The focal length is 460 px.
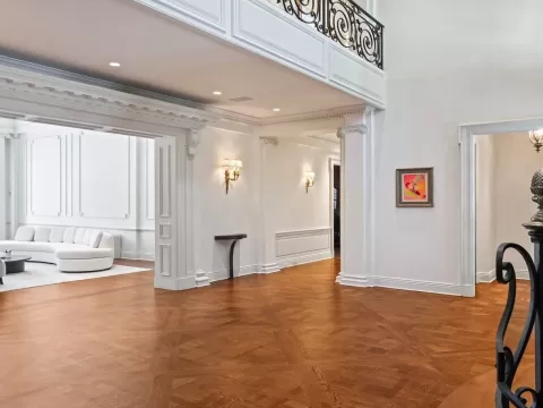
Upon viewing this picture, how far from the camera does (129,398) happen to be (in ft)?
10.3

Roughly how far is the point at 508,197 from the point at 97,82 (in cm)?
692

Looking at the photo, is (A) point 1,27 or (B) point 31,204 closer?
(A) point 1,27

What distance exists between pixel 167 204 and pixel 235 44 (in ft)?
11.5

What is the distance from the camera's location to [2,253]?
10.2m

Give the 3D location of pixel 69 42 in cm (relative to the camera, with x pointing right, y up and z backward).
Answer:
(-192, 153, -444)

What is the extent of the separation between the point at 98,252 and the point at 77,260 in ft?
1.32

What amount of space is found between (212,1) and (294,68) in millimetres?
1319

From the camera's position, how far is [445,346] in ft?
13.6

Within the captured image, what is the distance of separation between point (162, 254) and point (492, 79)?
551cm

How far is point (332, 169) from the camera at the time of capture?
37.0ft

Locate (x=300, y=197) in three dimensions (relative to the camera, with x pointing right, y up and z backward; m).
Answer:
(0.63, 0.14, -9.83)

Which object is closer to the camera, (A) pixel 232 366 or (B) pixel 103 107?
(A) pixel 232 366

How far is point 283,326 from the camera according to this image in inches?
193

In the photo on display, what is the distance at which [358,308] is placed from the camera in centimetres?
570

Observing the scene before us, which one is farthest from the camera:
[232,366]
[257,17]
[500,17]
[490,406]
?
[500,17]

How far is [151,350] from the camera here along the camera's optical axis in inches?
164

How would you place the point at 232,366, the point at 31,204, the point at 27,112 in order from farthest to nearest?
the point at 31,204 > the point at 27,112 > the point at 232,366

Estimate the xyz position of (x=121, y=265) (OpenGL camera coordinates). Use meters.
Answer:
(-3.14, -1.29, -9.81)

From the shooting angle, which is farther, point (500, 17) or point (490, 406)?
point (500, 17)

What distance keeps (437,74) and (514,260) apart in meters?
3.48

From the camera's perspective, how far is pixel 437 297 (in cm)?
643

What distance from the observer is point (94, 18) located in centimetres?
380
